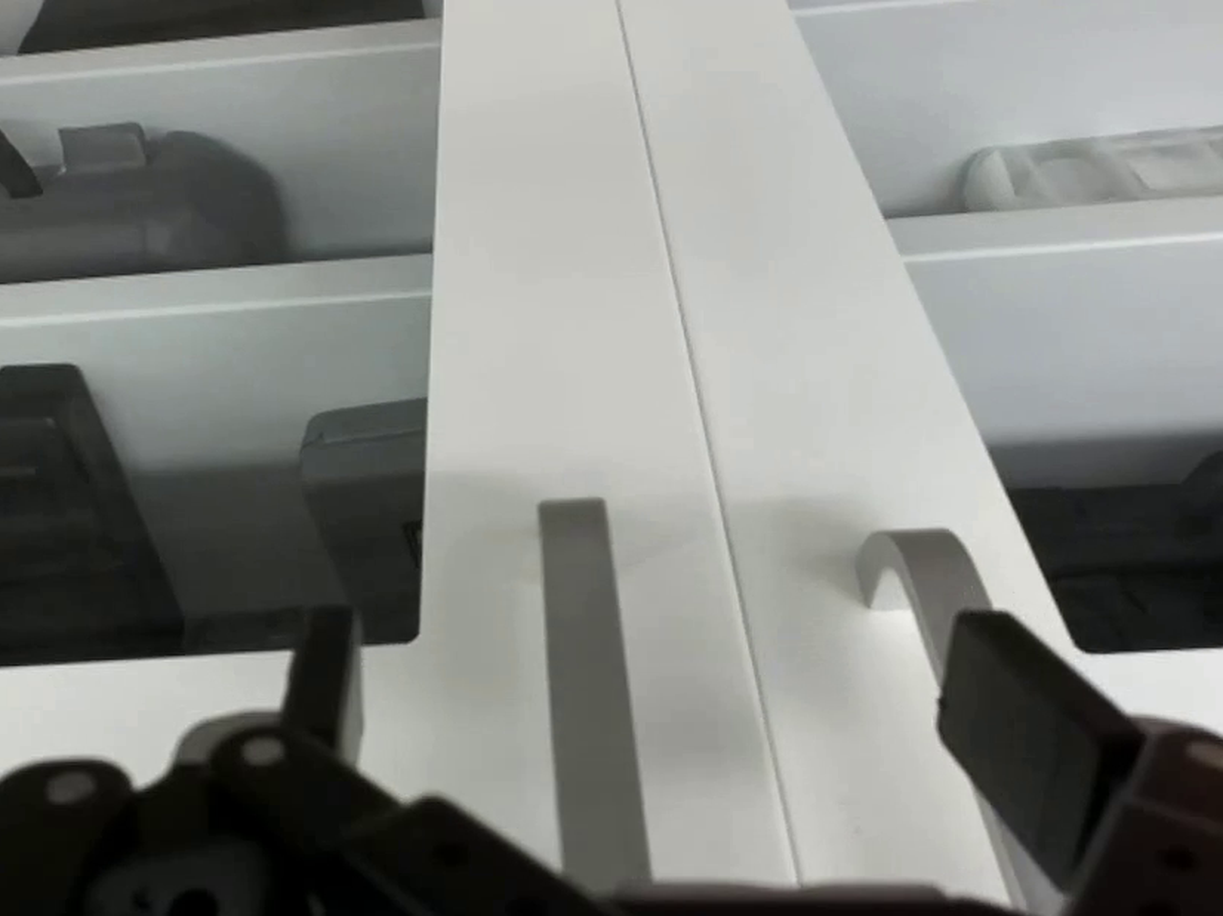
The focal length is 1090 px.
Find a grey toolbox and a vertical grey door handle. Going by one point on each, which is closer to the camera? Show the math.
Grey toolbox: at (153, 201), depth ≈ 53.0 cm
Vertical grey door handle: at (587, 668), depth ≈ 18.7 cm
Compare the depths: 18.7 < 53.0
Closer to the camera: vertical grey door handle
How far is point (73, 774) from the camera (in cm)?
10.7
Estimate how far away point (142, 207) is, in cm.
52.9
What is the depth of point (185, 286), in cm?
41.7
